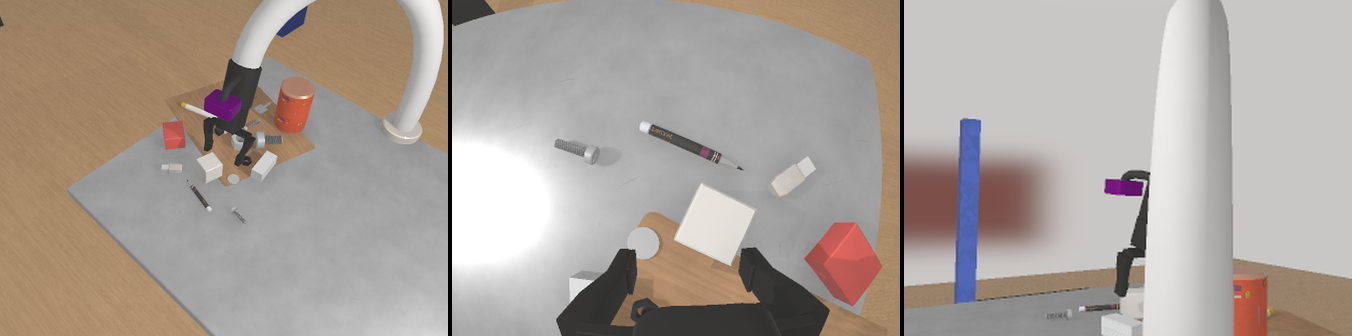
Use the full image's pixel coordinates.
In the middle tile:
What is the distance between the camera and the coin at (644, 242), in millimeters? Its depth is about 178 millimeters.
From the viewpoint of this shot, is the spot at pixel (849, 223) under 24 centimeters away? yes
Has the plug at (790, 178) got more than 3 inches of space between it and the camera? yes
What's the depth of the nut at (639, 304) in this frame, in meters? 0.161 meters from the camera.
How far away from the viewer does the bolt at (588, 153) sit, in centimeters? I'd estimate 17.9 centimeters.
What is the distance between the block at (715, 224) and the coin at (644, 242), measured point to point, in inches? Straight line: 2.5 inches.
